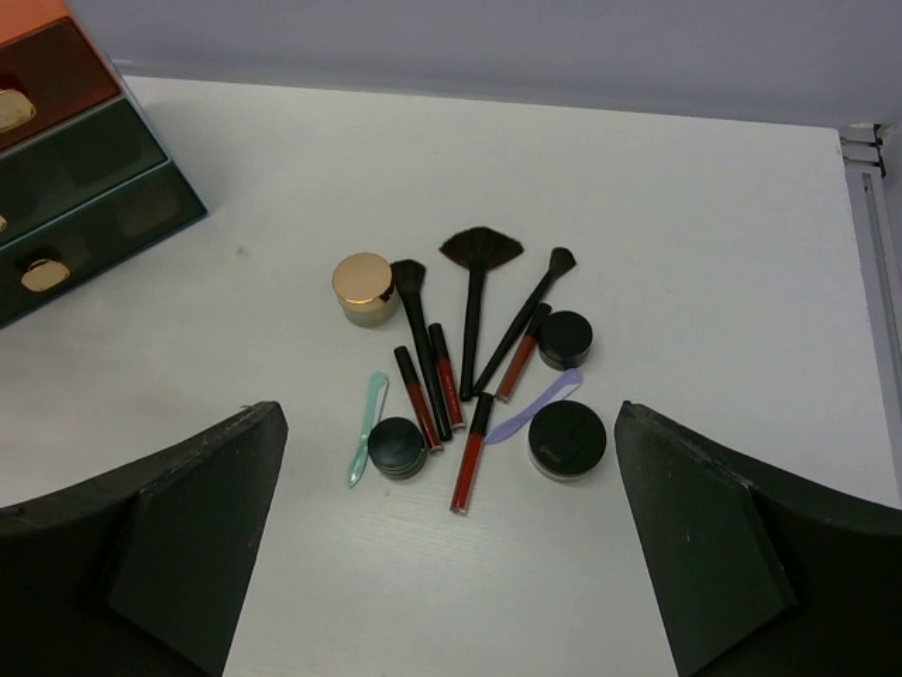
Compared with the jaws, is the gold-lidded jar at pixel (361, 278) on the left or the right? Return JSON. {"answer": "left"}
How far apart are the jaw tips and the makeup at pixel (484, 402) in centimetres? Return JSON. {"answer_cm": 33.6}
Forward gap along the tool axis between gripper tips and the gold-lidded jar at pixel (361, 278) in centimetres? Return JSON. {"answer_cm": 29.0}
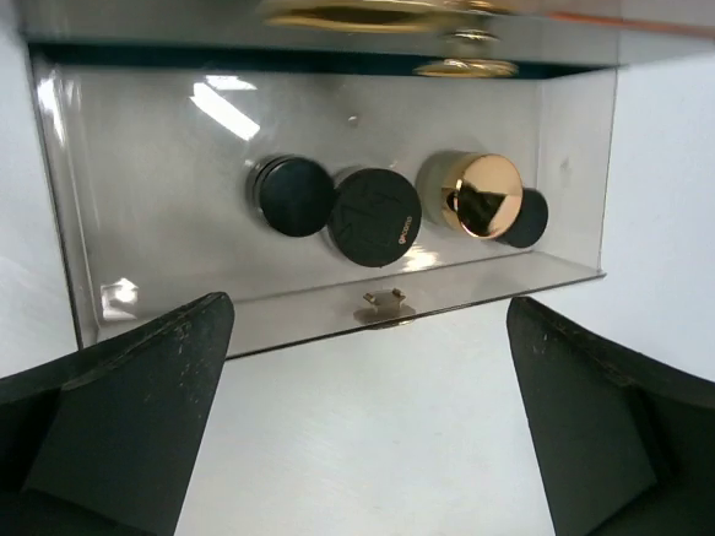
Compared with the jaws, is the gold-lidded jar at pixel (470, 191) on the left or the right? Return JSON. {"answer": "right"}
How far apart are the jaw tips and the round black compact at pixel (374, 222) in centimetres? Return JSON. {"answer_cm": 15.0}
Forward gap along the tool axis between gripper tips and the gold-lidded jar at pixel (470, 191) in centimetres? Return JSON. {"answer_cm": 13.8}
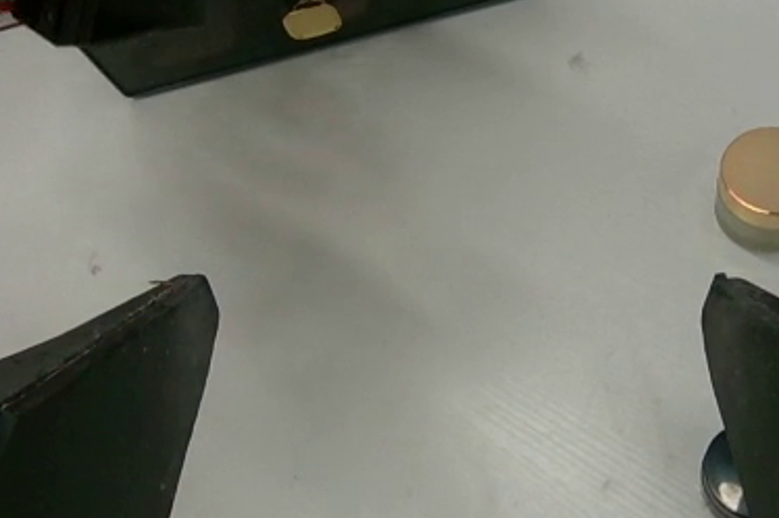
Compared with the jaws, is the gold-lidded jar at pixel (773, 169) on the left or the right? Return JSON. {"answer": "right"}
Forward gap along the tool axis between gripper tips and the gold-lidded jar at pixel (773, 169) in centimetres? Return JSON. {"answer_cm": 21.0}
